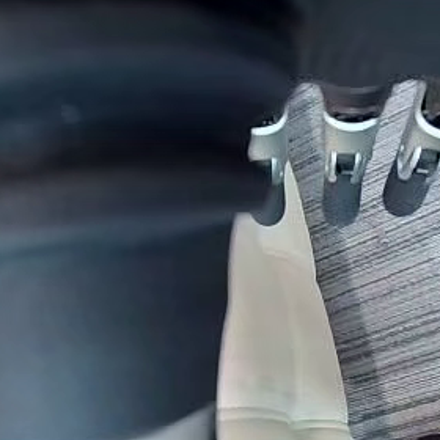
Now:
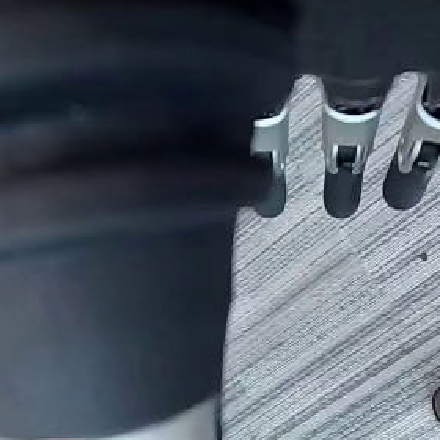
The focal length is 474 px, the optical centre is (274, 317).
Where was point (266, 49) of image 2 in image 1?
on the gripper
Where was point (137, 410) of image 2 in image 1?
on the gripper
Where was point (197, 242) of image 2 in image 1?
on the gripper
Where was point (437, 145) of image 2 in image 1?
on the gripper
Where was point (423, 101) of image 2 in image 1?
on the gripper
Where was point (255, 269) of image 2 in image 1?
out of view
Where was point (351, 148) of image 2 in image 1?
on the gripper
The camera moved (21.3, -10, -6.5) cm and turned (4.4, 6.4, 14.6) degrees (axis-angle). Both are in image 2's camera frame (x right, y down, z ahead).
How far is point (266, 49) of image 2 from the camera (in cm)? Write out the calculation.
In image 1: it moves with the camera, so can't triangulate
Depth by eye ~ 5.8 cm
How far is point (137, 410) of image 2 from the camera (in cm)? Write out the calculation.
In image 1: it moves with the camera, so can't triangulate
Depth by eye ~ 6.1 cm
